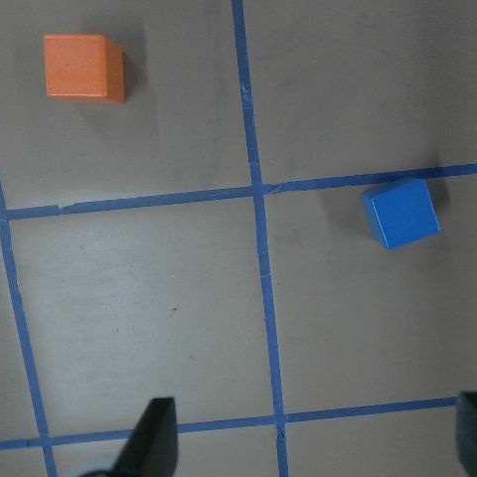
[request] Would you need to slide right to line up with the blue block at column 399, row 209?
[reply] yes
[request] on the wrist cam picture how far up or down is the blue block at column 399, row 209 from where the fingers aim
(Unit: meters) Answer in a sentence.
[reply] For the arm to point straight at the blue block at column 399, row 209, its up/down shift in the gripper's own frame is 0.056 meters up.
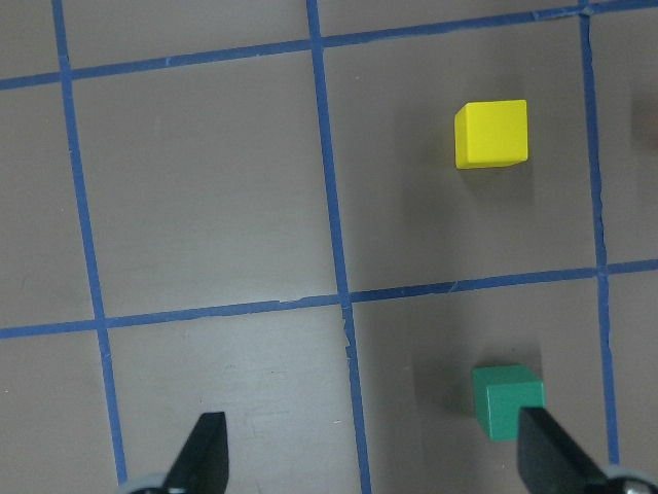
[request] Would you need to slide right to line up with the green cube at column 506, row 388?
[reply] yes
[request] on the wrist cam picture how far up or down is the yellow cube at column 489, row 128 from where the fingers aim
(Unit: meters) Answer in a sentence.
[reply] For the arm to point straight at the yellow cube at column 489, row 128, its up/down shift in the gripper's own frame is 0.129 meters up.
